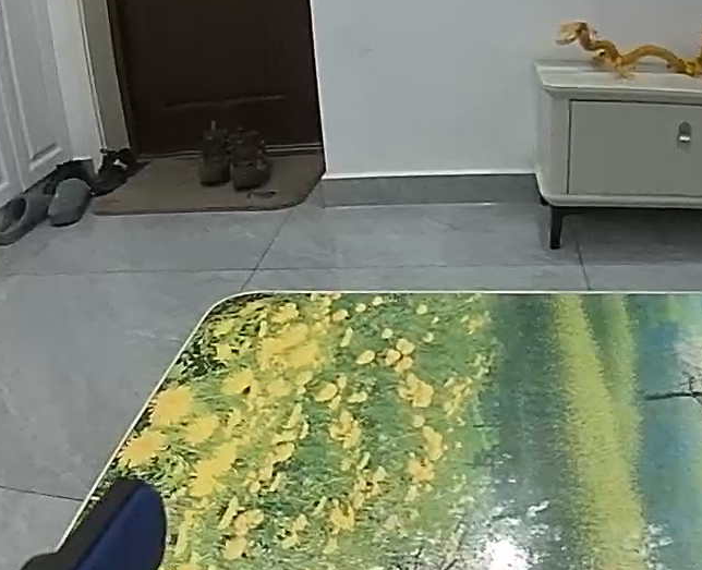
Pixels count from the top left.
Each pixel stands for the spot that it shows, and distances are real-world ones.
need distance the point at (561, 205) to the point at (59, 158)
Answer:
188.7 cm.
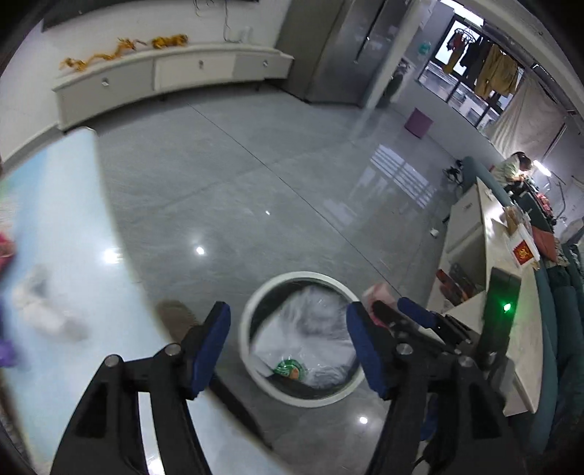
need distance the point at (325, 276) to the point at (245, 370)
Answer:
34.1 cm.
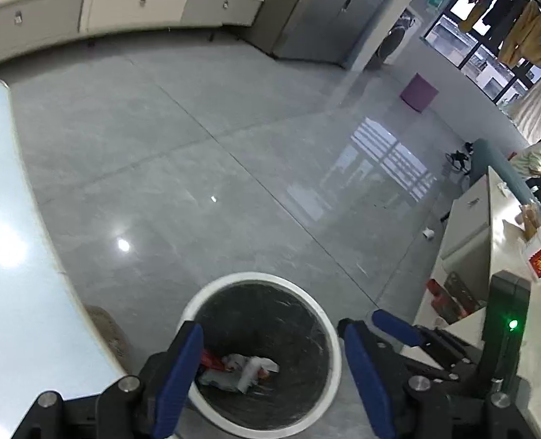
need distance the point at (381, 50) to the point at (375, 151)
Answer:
200.8 cm.
